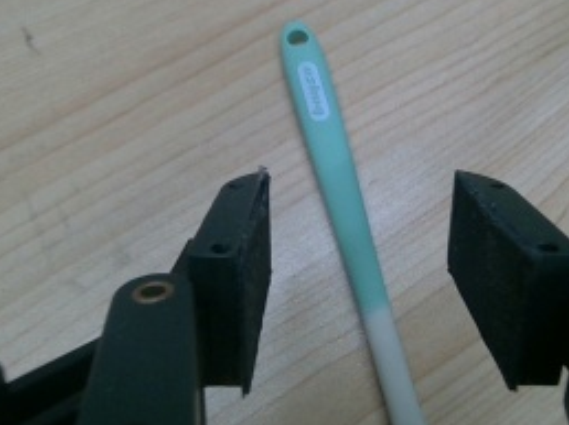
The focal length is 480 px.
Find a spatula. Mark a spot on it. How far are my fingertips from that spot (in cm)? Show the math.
Where the fingertips would meet: pixel (355, 210), depth ≈ 11.2 cm
Spatula: pixel (345, 177), depth ≈ 15.5 cm
Forward = object depth - fingertip depth = 15.5 - 11.2 = 4.3 cm
Right of the fingertips ≈ 0.1 cm
Down from the fingertips ≈ -0.8 cm
Total distance = √(forward² + right² + down²) = √(4.3² + 0.1² + (-0.8)²) = 4.4 cm
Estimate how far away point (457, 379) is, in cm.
13.8
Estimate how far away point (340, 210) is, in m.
0.152
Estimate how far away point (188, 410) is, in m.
0.048
